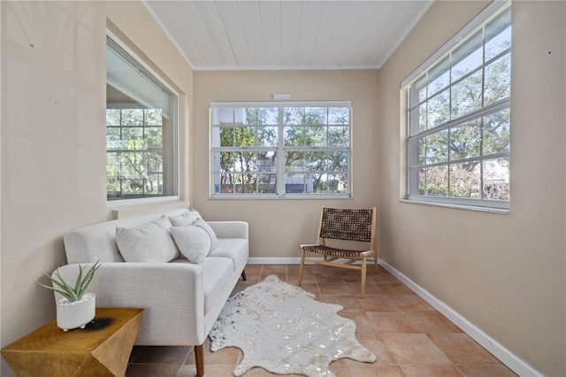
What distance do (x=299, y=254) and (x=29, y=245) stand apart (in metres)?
2.72

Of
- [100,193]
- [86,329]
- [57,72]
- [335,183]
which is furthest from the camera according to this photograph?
[335,183]

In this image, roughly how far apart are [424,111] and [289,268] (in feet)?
7.94

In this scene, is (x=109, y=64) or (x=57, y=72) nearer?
(x=57, y=72)

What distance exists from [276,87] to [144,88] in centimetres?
166

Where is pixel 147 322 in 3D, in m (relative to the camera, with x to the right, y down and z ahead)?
(-0.73, 0.73, 1.33)

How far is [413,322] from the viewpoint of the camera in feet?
6.45

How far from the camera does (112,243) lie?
1.59 m

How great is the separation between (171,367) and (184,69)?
3.15 meters

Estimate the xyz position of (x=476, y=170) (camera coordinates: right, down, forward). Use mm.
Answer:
(1442, -135, 1833)

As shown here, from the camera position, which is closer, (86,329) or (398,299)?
(86,329)

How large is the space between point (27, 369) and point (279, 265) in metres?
2.58

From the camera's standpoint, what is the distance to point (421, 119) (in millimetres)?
2607

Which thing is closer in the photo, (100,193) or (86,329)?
(86,329)

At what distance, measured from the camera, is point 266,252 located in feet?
11.2

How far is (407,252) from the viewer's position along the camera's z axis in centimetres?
271

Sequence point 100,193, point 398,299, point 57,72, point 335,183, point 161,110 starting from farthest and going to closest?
point 335,183
point 161,110
point 398,299
point 100,193
point 57,72

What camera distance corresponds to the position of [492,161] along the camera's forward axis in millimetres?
1694

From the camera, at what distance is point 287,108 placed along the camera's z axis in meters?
3.48

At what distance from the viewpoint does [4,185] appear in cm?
116

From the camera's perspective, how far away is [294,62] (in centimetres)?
326

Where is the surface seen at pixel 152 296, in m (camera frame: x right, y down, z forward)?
(-0.70, 0.58, 1.32)

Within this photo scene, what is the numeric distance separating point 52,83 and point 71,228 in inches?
33.6
